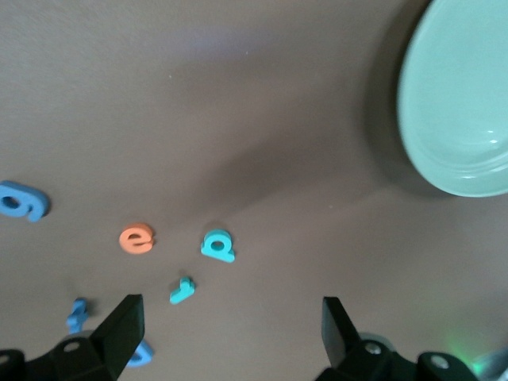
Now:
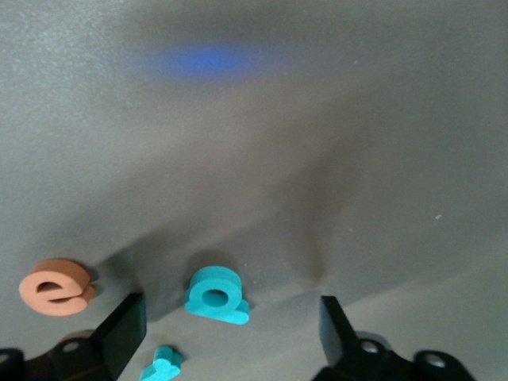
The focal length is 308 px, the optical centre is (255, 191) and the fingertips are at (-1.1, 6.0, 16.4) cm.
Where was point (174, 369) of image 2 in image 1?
[191, 289]
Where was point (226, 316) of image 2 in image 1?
[222, 256]
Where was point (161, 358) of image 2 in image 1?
[184, 282]
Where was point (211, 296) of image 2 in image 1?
[215, 244]
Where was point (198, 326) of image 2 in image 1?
[206, 263]
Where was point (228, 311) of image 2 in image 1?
[224, 253]
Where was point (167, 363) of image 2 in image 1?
[188, 285]
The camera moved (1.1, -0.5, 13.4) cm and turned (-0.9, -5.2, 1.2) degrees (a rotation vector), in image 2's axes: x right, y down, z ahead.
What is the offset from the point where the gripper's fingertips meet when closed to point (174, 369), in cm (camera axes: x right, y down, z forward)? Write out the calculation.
Same point in image 1: (191, 289)
Lens distortion: small
With the camera's turn undone = (191, 289) rotated by (0.9, 5.2, -1.2) degrees = (222, 283)
Disparity in y = 283 − 369 = -86 px
Pixels from centre = 283 − 191 = 92 px
Depth = (focal length × move down − pixels from centre × move ahead) / disparity = (308 × (-0.5) − 92 × 13.4) / (-86) = (-154 − 1232.8) / (-86) = -1386.8 / (-86) = 16.1 cm
Right of the camera = (x − centre x) × depth / focal length = (174 − 255) × 16.1 / 308 = -4.2 cm
Down from the camera = (y − centre y) × depth / focal length = (369 − 191) × 16.1 / 308 = 9.3 cm
From the fingertips = (right, down, depth) − fingertips = (-4.2, 9.3, 16.1) − (-1.1, 6.0, 16.4) = (-3.1, 3.3, -0.3) cm
Between the fingers? no
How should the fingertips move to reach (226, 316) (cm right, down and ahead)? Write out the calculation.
Same point in image 1: (222, 256)
Lens distortion: small
With the camera's turn undone = (222, 256) rotated by (0.9, 5.2, -1.2) degrees = (251, 251)
Disparity in y = 251 − 316 = -65 px
Pixels from centre = 251 − 191 = 60 px
Depth = (focal length × move down − pixels from centre × move ahead) / disparity = (308 × (-0.5) − 60 × 13.4) / (-65) = (-154 − 804) / (-65) = -958 / (-65) = 14.7 cm
Right of the camera = (x − centre x) × depth / focal length = (226 − 255) × 14.7 / 308 = -1.4 cm
Down from the camera = (y − centre y) × depth / focal length = (316 − 191) × 14.7 / 308 = 6.0 cm
From the fingertips = (right, down, depth) − fingertips = (-1.4, 6.0, 14.7) − (-1.1, 6.0, 16.4) = (-0.3, 0.0, -1.7) cm
Between the fingers? yes
